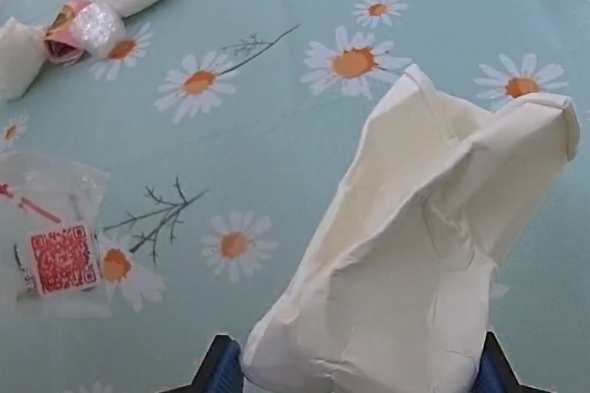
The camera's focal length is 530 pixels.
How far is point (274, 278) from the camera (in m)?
0.257
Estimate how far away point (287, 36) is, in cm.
34.2
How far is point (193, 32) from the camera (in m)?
0.367
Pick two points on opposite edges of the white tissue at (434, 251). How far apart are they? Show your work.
Real size: about 4.1 cm
Endpoints: (330, 205), (493, 277)
Apparent size = sqrt((493 - 330)^2 + (277 - 205)^2) = 178 px
